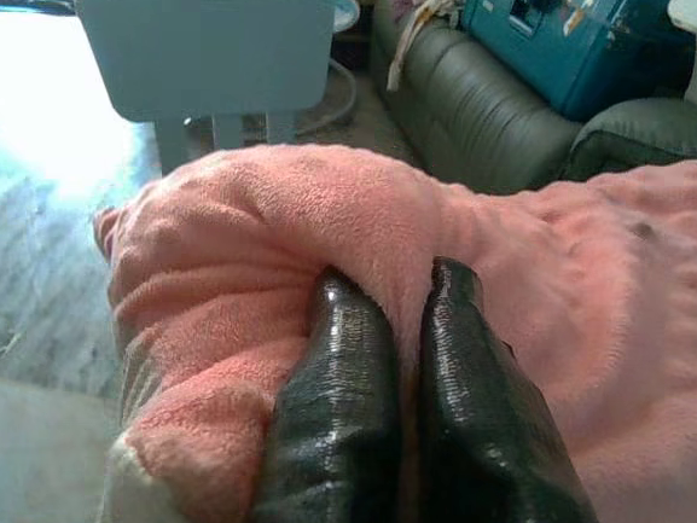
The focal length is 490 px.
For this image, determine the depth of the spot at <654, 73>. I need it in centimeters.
87.7 cm.
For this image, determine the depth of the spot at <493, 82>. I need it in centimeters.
113.9 cm.
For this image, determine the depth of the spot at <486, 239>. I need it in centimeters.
12.0 cm.
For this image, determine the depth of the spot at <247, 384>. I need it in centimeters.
7.8 cm.
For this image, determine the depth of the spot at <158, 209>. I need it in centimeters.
11.2 cm.
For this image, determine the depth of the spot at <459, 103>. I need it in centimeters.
121.5 cm.
